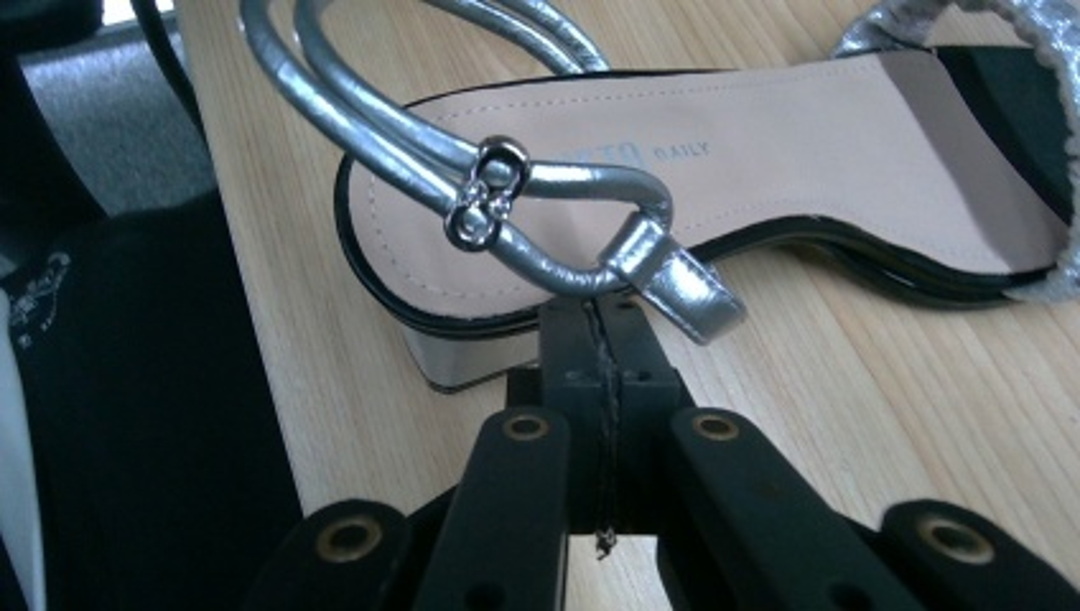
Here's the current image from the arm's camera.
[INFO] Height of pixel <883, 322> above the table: 0.000 m
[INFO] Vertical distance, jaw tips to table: 0.040 m
